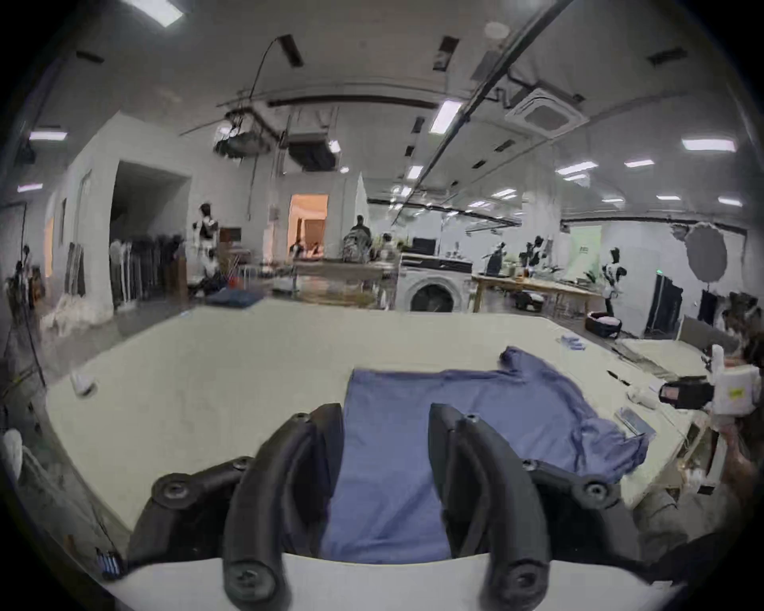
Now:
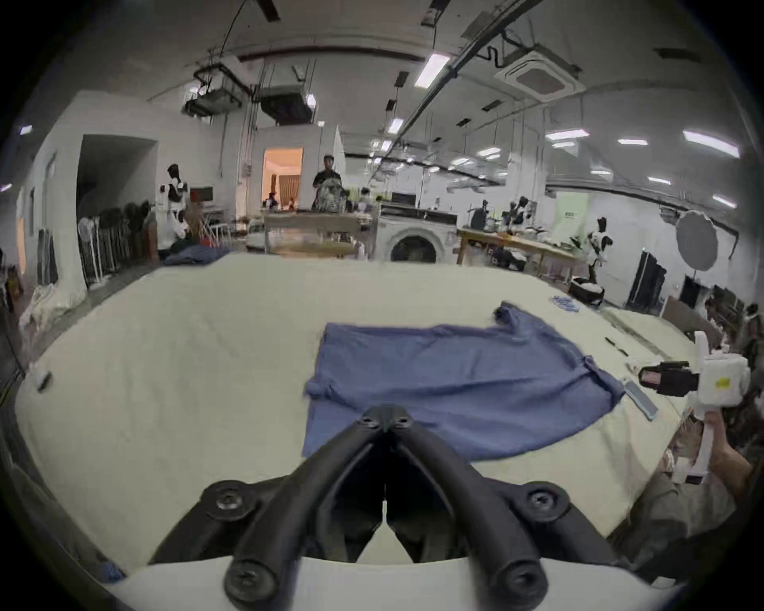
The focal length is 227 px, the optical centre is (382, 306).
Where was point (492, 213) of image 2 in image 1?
[509, 255]
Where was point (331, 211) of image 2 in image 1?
[355, 262]
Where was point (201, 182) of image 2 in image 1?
[231, 222]
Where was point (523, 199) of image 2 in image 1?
[538, 239]
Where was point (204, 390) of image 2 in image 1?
[252, 415]
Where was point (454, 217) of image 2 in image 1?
[469, 266]
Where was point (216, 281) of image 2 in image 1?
[254, 324]
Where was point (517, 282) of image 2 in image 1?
[525, 326]
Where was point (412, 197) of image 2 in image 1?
[432, 242]
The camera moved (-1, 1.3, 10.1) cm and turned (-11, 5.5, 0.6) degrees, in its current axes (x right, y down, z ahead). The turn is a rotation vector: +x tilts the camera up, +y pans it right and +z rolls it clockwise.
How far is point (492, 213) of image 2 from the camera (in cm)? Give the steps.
In image 1: (509, 255)
Lens distortion: too large to triangulate
Depth by eye ≈ 639.0 cm
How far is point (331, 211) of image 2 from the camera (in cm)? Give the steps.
In image 1: (355, 262)
Lens distortion: small
Corrected for the turn = (355, 262) rotated by (11, -5.5, -0.6) degrees = (329, 214)
Shift in y = 214 - 211 = 3 px, too small to triangulate
Depth by eye ≈ 162.5 cm
